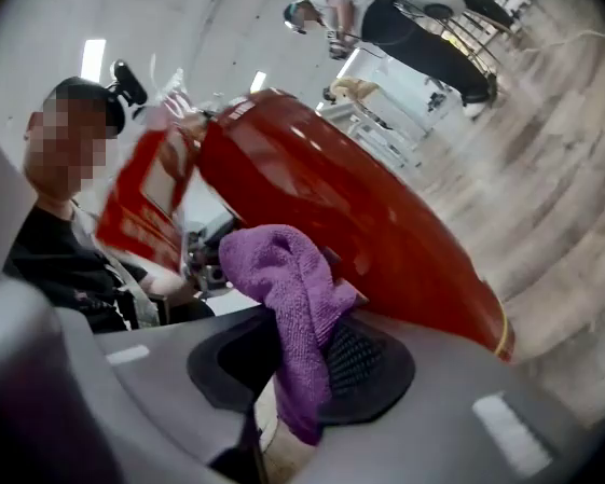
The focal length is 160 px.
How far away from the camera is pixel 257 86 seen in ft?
6.902

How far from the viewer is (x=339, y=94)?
149.0 centimetres

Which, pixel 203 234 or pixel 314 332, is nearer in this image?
pixel 314 332

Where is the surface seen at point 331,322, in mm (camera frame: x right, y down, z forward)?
(17, 47, 90)

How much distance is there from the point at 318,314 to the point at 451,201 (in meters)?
0.599

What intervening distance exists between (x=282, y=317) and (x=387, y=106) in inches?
90.33

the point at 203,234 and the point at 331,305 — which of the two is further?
the point at 203,234

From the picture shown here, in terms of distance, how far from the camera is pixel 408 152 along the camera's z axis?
1013 mm

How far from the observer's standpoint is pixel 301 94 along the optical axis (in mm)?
4017

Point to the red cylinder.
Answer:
(367,212)

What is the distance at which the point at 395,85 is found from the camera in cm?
246.3

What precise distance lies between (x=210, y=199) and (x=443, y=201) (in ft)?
11.389

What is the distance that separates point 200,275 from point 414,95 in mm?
4807

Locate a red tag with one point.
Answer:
(146, 202)

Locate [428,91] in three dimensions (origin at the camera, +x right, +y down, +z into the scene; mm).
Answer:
(2896, -3358, 2199)

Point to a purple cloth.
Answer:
(286, 277)

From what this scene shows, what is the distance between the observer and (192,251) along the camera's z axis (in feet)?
0.794

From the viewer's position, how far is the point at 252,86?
2.056 m

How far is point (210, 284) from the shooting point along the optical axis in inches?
9.42
